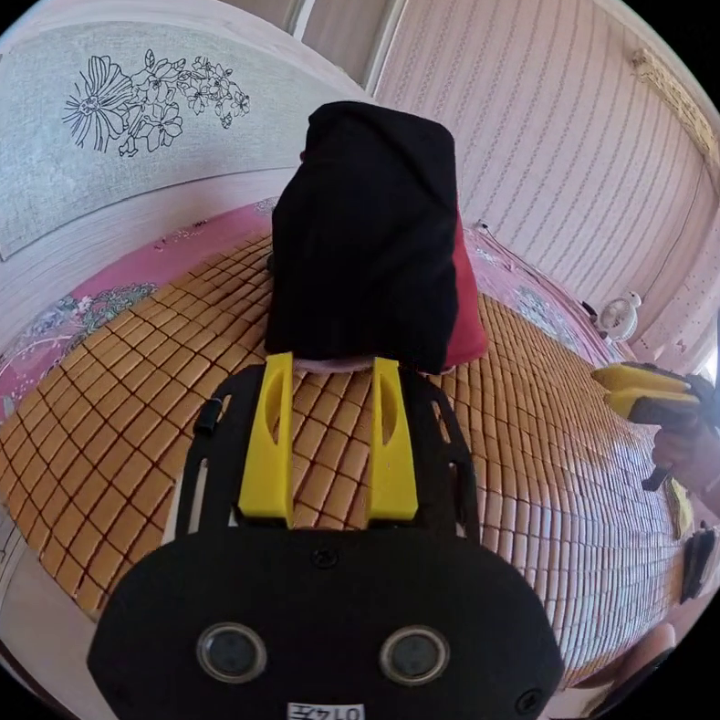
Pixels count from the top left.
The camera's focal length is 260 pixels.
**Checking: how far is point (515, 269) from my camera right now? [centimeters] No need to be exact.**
116 cm

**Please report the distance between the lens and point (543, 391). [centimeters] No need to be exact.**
47 cm

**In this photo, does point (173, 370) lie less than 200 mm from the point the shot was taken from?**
no

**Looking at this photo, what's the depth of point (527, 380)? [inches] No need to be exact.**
19 in

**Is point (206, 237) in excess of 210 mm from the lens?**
yes

